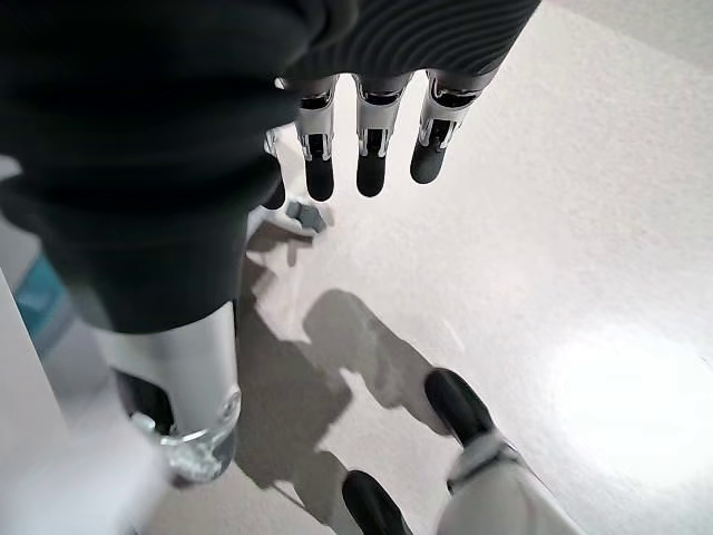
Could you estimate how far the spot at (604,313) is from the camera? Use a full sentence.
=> The spot at (604,313) sits 55.2 centimeters from the camera.
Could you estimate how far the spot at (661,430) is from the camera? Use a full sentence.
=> The spot at (661,430) sits 50.6 centimeters from the camera.
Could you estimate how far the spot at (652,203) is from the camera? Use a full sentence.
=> The spot at (652,203) sits 55.1 centimeters from the camera.
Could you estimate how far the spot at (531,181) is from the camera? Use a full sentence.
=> The spot at (531,181) sits 61.4 centimeters from the camera.
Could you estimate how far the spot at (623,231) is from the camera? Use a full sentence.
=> The spot at (623,231) sits 55.9 centimeters from the camera.
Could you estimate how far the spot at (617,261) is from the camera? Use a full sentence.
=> The spot at (617,261) sits 55.7 centimeters from the camera.
